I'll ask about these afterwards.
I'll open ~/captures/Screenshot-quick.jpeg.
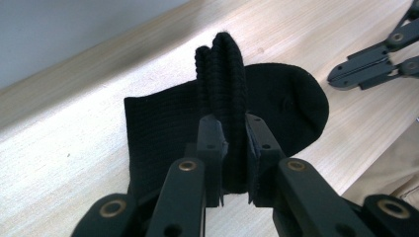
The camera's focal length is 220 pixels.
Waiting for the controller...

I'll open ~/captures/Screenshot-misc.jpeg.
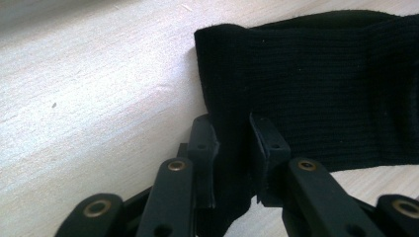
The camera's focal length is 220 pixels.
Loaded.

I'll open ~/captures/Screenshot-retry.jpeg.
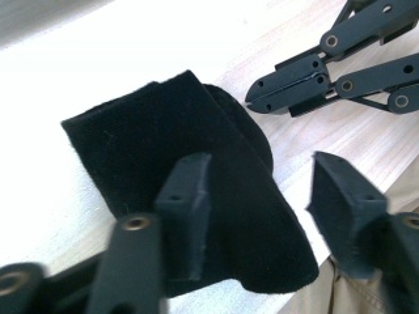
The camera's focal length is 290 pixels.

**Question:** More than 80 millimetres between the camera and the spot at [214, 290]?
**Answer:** Yes.

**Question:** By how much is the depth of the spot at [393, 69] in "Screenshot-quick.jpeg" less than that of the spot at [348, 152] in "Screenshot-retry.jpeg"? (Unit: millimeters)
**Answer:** 42 millimetres.

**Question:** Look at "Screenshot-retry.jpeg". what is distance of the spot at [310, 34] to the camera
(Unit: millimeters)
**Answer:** 177 millimetres.

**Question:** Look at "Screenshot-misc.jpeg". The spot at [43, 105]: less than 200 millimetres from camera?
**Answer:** Yes.

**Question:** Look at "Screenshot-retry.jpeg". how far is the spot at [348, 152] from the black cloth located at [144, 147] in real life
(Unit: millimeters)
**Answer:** 142 millimetres.

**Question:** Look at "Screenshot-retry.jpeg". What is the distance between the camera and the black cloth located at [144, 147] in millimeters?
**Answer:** 108 millimetres.

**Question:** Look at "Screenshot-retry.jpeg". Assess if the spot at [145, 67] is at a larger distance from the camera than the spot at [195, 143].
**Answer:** Yes.

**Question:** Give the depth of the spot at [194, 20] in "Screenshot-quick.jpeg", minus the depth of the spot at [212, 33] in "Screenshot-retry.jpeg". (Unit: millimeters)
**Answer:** 25 millimetres.

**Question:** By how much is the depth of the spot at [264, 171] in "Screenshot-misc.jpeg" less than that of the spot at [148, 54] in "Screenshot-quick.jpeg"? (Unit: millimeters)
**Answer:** 96 millimetres.

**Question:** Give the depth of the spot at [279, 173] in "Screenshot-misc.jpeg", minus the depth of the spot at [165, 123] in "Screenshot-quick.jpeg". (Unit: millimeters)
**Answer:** -83 millimetres.

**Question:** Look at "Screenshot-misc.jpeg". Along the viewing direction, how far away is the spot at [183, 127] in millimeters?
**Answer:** 111 millimetres.

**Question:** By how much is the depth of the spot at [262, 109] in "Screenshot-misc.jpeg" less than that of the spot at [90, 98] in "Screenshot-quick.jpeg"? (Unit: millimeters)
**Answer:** 60 millimetres.

